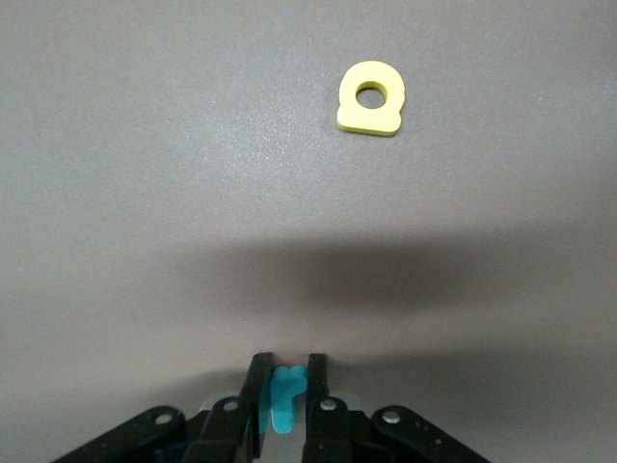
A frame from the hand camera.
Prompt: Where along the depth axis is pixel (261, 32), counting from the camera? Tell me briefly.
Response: Pixel (261, 32) sits 142 mm from the camera.

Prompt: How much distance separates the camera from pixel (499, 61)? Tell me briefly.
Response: Along the camera's viewing axis, pixel (499, 61) is 140 mm out.

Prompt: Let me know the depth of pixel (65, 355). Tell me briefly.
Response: Along the camera's viewing axis, pixel (65, 355) is 158 mm out.

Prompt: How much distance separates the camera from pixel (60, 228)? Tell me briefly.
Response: Measured from the camera, pixel (60, 228) is 152 mm away.

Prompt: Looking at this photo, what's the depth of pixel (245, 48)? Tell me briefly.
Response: In this image, the depth of pixel (245, 48) is roughly 143 mm.

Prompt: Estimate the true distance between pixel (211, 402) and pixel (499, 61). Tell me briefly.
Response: The direct distance between pixel (211, 402) and pixel (499, 61) works out to 178 mm.

